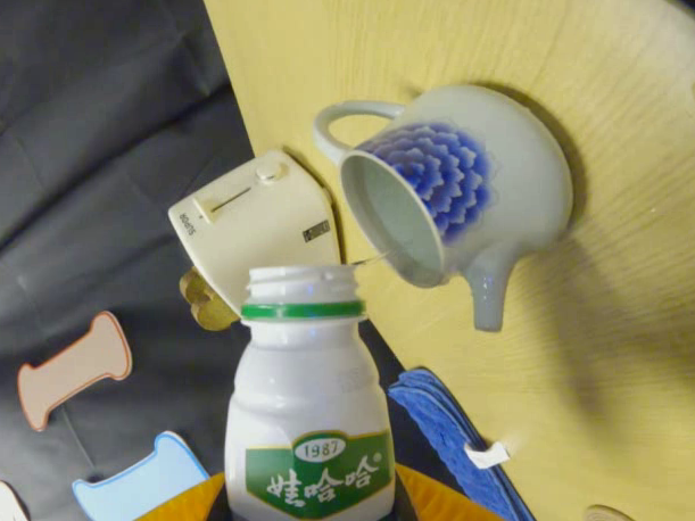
**Work out which of the toaster at 255,222 and the teapot at 452,187 is closer to the camera.**
The teapot.

**If I'm looking through this camera, how far away is the point at 325,390?**
3.7 inches.

**how far behind the point at 278,47, depth-wise, is the point at 55,87?**
8.0 inches.

**Which is closer to where the photo was taken from, the point at 242,270 or the point at 554,117?**
The point at 554,117.

**Along the viewing direction, how far away is the point at 123,196?**
23.3 inches.

**Compute the norm of the vector from the teapot at 452,187 to the toaster at 255,222.**
11.1 inches.

